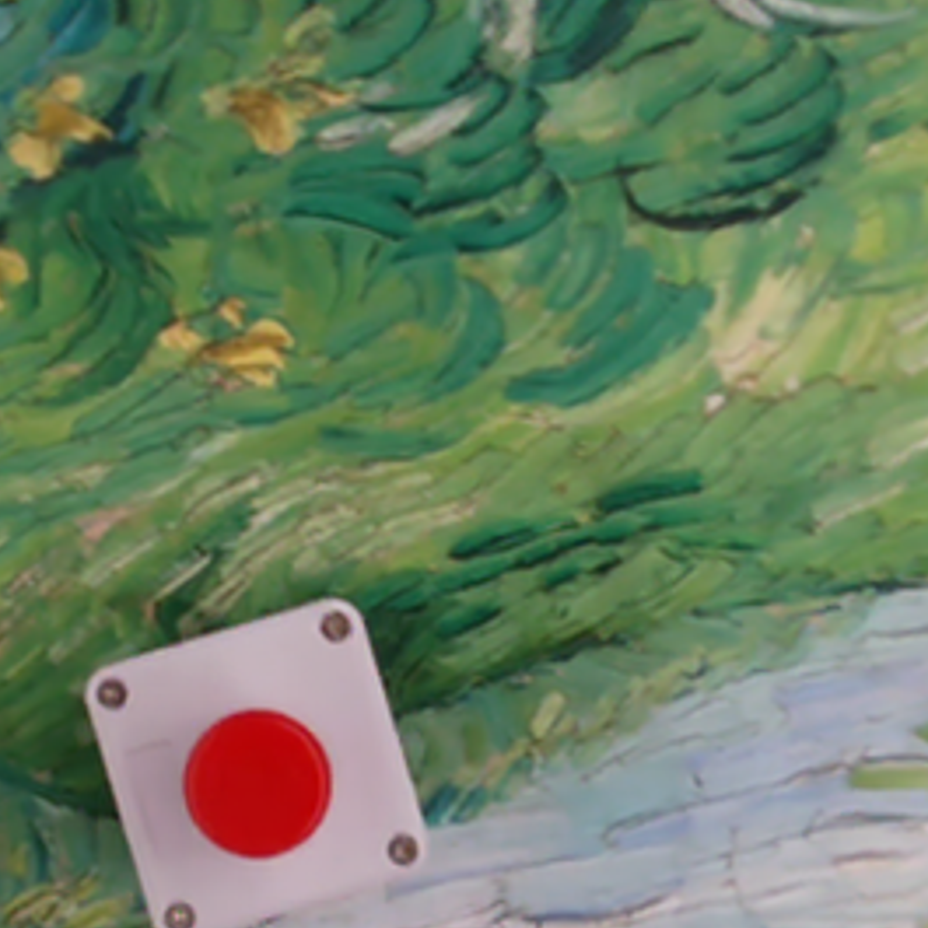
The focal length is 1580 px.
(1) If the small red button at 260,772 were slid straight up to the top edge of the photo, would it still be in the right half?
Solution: no
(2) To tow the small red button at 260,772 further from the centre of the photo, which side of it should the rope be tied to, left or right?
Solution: left
